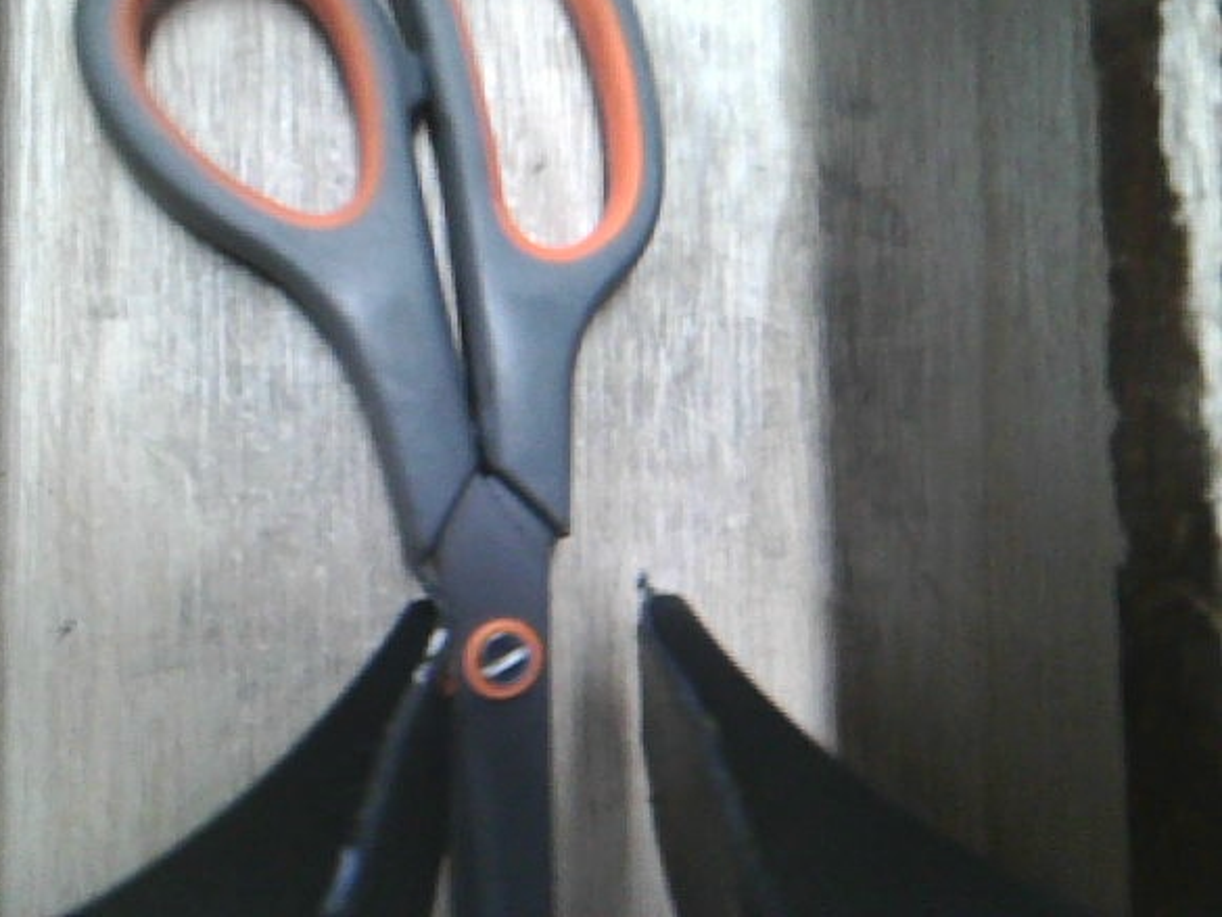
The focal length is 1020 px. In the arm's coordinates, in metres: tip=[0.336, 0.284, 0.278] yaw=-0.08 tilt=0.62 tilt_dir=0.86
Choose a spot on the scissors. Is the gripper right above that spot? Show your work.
Scissors: pixel (479, 439)
Where the gripper would land: (506, 653)
Gap right in the image: about -0.002 m
Gap up in the image: about 0.029 m
Image right, in the arm's axes = (cos(yaw), sin(yaw)) = (cos(-0.08), sin(-0.08)) = (0.997, -0.080)
Image up, in the arm's axes = (-sin(yaw), cos(yaw)) = (0.080, 0.997)
Move = gap right * image right + gap up * image up = -0.002 * (0.997, -0.080) + 0.029 * (0.080, 0.997) = (0.000, 0.029) m
Goal = tip + move = (0.336, 0.284) + (0.000, 0.029) = (0.336, 0.313) m
Length of the move = sqrt(0.000^2 + 0.029^2) = 0.029 m
Lined up (within 0.02 m)? 0.029 >= 0.02, so no
